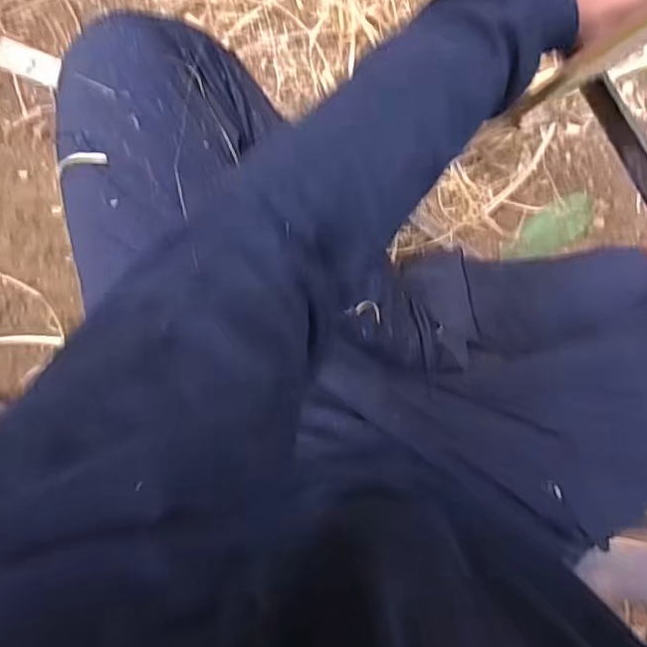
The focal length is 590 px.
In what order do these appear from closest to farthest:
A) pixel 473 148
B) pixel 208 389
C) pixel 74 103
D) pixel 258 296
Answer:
pixel 208 389 < pixel 258 296 < pixel 74 103 < pixel 473 148

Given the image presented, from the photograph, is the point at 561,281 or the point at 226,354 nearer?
the point at 226,354

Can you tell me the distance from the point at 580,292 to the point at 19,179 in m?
0.603

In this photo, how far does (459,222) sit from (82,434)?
21.21 inches

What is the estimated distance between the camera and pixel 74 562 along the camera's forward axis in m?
0.138

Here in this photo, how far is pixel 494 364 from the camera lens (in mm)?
555

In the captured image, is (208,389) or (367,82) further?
(367,82)

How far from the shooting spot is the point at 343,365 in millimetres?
457

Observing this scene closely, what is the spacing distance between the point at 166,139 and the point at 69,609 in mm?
332

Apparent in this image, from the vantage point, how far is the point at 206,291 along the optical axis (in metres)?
0.222

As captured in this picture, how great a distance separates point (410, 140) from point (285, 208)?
0.073 m

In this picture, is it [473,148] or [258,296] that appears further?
[473,148]

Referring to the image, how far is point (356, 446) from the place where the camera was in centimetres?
44.0

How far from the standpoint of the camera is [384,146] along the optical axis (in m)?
0.274

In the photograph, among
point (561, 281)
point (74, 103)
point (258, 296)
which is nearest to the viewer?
point (258, 296)

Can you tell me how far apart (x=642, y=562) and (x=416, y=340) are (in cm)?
35.3

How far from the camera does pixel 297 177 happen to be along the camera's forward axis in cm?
26.1

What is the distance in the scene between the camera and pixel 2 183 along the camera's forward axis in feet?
2.182

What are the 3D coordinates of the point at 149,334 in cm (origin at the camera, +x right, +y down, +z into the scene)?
(-5.5, 0.2, 20.0)

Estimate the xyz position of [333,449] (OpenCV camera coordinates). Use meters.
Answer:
(0.010, 0.086, 0.432)

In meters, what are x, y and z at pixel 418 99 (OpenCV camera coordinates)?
(0.048, -0.112, 0.278)

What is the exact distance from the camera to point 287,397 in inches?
8.94

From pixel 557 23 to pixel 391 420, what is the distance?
0.961ft
